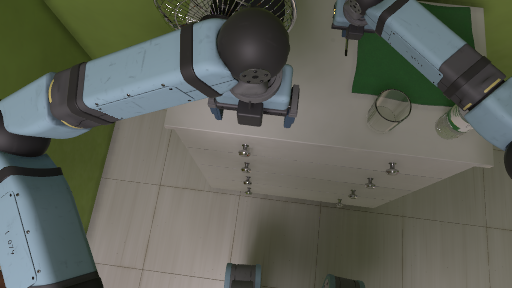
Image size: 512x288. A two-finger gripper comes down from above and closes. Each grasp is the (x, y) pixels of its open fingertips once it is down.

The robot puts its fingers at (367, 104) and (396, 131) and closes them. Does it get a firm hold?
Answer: Yes

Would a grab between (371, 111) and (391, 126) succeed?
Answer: No

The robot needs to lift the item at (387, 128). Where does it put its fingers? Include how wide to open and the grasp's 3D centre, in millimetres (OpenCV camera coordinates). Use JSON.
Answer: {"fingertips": [[366, 108], [397, 131]], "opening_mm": 86, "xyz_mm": [286, -56, 827]}

